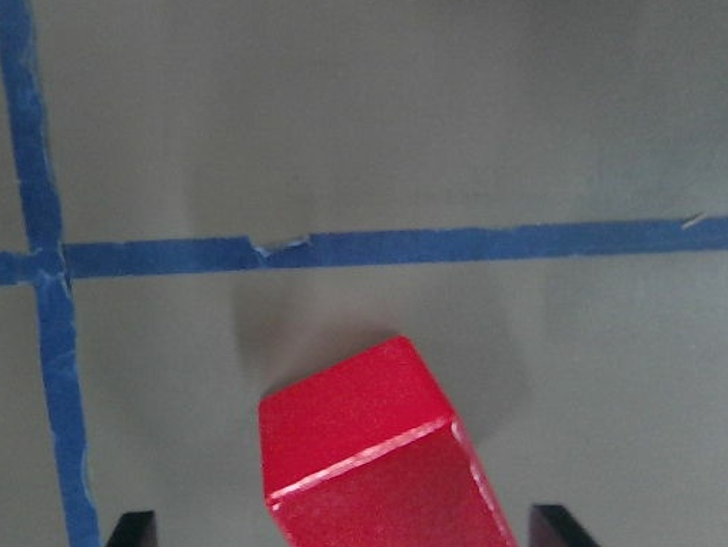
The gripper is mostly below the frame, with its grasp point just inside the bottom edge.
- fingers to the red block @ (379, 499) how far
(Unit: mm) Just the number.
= 14
